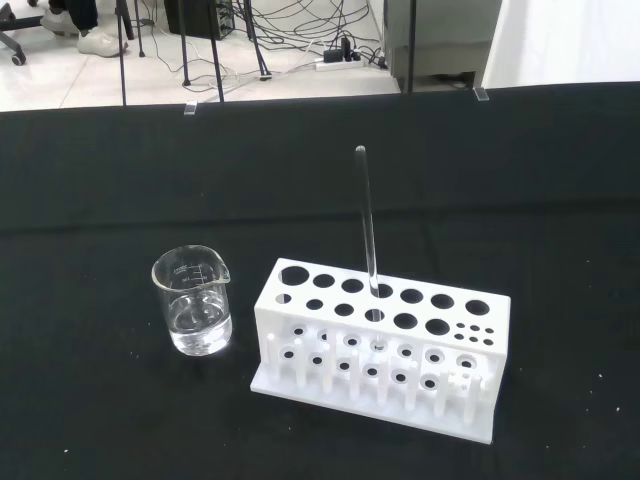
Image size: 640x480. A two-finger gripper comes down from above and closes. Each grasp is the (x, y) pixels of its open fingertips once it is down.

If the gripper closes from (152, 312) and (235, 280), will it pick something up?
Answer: Yes

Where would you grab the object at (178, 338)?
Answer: [[146, 298], [237, 276]]

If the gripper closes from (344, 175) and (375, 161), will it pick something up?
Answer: No

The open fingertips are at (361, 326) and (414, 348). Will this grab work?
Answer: No

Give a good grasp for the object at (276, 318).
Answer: [[353, 192], [385, 177]]

